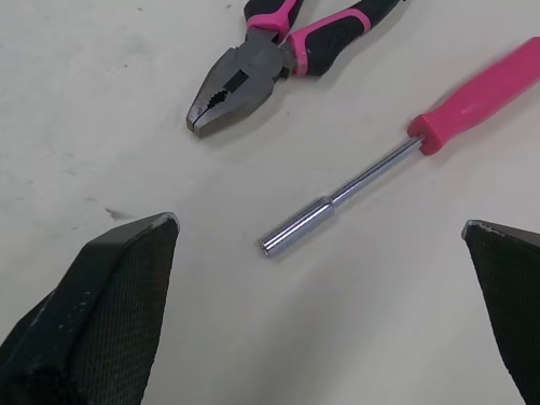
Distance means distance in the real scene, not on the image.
distance between the spot at pixel (497, 55) and the spot at pixel (207, 214): 17.0 centimeters
3D dist the spot at pixel (227, 129) to the spot at pixel (113, 25): 7.3 centimeters
distance from camera to the spot at pixel (497, 55): 21.2 centimeters
